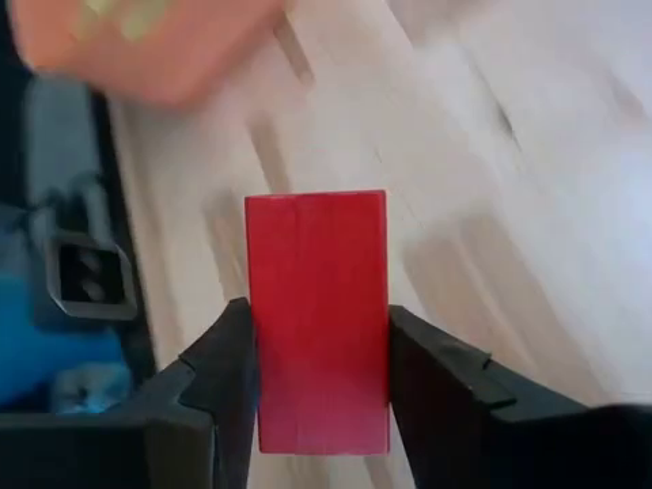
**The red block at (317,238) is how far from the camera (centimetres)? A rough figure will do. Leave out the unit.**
9

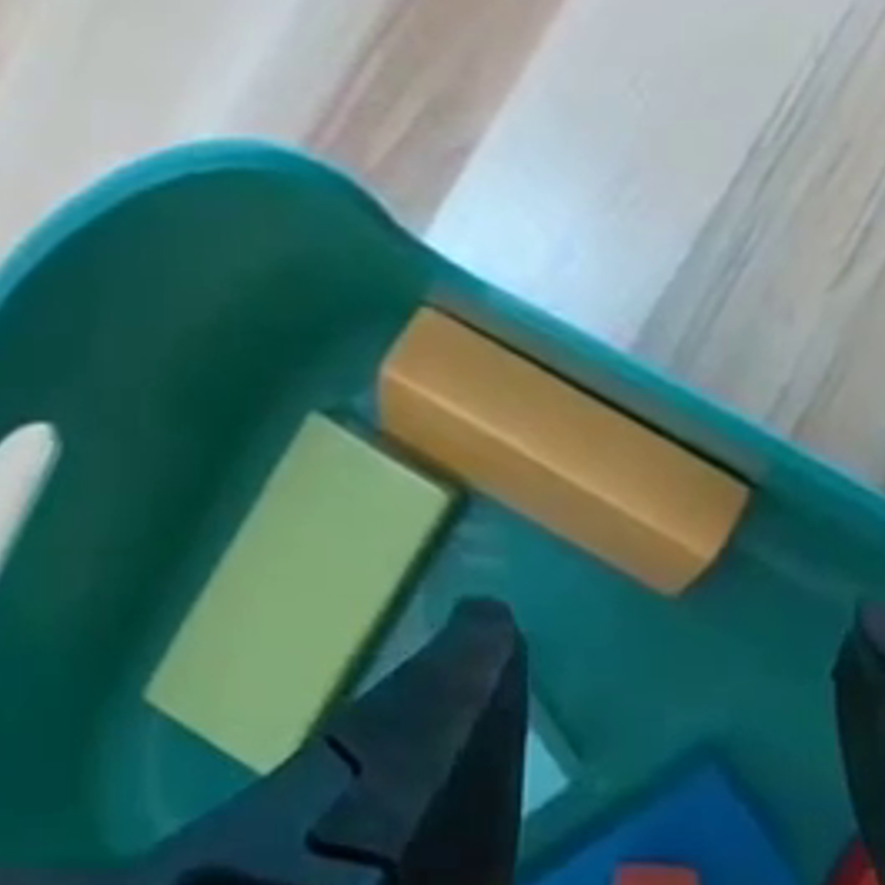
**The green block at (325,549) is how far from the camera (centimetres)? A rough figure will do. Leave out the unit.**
19

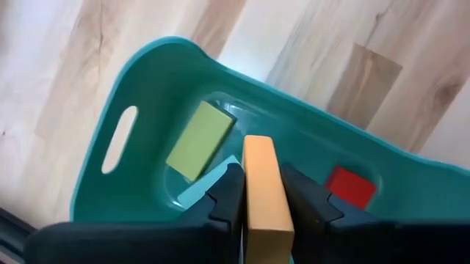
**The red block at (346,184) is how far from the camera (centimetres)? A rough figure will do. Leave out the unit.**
18

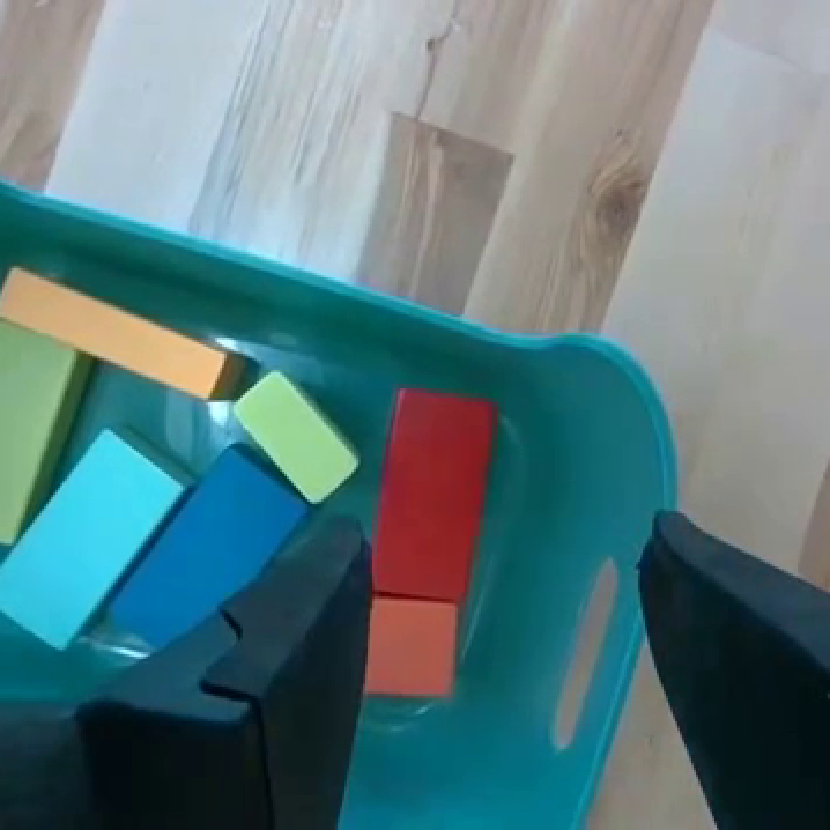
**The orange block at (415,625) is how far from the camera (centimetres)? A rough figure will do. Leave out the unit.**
22

